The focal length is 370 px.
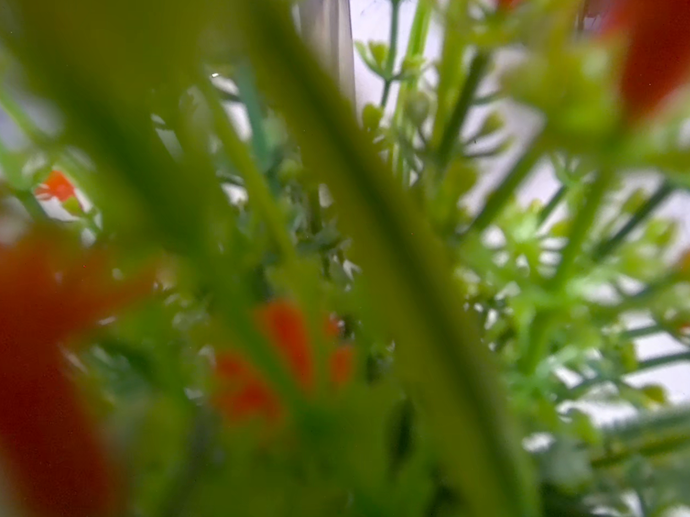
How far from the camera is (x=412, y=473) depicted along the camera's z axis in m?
0.05

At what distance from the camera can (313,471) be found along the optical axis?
0.05 meters

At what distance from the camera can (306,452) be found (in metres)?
0.05

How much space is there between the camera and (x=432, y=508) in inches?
1.98
